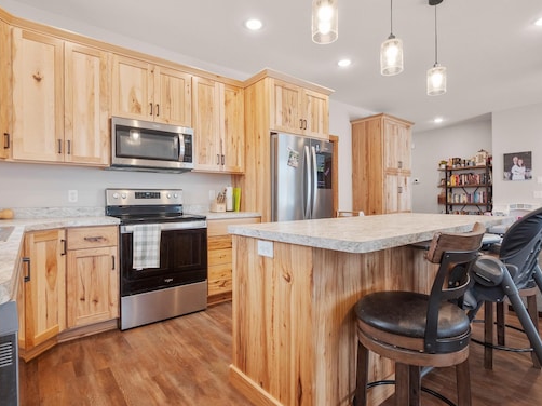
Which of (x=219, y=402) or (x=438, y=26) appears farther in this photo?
(x=438, y=26)

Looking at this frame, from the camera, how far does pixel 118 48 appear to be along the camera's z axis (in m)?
2.73

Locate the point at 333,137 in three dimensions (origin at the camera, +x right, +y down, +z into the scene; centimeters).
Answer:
(107, -114, 526)

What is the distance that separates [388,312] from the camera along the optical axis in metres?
1.19

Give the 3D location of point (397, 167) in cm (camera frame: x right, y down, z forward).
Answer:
(225, -63, 543)

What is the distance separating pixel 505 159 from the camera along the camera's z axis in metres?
5.87

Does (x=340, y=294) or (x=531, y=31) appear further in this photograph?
(x=531, y=31)

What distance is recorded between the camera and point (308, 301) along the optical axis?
1.29 metres

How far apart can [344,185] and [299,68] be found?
7.54 ft

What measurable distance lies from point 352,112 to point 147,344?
500cm

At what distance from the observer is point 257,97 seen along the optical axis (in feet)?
11.4

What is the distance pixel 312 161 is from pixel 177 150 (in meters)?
1.56

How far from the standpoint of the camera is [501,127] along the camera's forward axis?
593cm

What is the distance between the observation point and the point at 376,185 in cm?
522

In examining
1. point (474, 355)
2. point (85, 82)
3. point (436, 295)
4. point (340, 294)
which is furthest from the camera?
point (85, 82)

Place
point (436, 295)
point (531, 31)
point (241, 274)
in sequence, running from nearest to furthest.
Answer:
point (436, 295)
point (241, 274)
point (531, 31)

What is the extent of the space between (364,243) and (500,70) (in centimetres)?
453

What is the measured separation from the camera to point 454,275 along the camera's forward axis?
1148 mm

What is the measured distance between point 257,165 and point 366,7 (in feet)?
5.97

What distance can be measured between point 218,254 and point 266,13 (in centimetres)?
232

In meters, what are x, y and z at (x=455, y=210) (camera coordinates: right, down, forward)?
(4.41, 0.16, 7.35)

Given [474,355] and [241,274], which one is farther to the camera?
[474,355]

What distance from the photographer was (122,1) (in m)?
2.56
